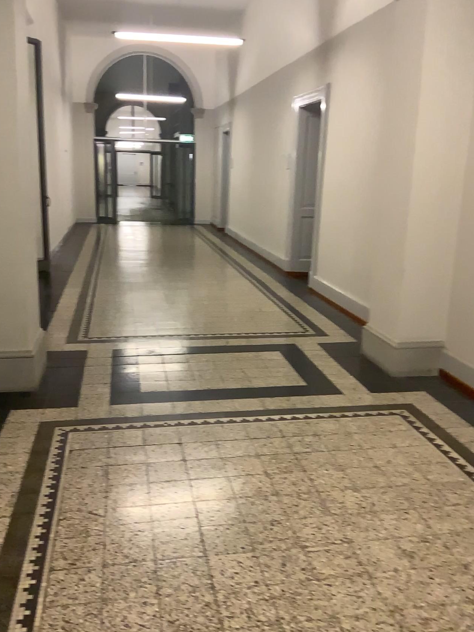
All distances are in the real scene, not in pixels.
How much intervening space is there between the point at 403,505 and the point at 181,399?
1680 mm

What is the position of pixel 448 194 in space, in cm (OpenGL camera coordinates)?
(152, 88, -427)

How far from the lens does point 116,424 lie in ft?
11.7

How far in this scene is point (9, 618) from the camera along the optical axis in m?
2.05

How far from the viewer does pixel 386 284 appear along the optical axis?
467 cm

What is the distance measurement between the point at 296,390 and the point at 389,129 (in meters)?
2.13

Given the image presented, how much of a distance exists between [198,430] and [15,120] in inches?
87.9

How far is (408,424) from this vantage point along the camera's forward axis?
3677 mm

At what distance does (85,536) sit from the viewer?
8.19 ft

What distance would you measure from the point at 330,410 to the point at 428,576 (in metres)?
1.60

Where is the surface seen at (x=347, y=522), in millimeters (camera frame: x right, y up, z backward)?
(484, -909, -2654)

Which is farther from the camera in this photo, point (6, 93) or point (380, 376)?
point (380, 376)

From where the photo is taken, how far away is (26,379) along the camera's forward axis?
4.07m

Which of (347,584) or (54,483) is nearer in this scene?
(347,584)

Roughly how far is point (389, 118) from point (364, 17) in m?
0.95

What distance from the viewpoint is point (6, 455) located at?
124 inches

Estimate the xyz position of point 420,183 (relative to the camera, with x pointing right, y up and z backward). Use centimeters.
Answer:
(134, 98, -434)

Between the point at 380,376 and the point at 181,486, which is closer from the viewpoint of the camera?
the point at 181,486

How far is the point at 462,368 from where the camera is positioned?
168 inches

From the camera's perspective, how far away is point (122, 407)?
3.81m

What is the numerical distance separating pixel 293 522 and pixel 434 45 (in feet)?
11.0

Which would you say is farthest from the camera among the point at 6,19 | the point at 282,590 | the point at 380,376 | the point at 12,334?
the point at 380,376

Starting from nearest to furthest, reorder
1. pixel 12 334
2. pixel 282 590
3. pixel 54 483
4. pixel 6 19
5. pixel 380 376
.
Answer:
pixel 282 590 < pixel 54 483 < pixel 6 19 < pixel 12 334 < pixel 380 376
